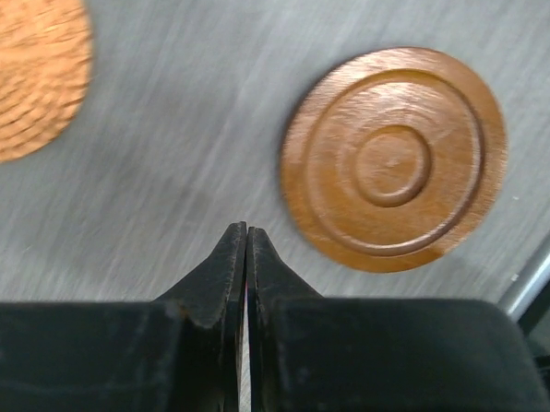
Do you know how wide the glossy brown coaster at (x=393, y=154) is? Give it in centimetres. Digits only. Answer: 11.2
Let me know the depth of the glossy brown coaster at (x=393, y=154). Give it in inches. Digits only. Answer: 7.7
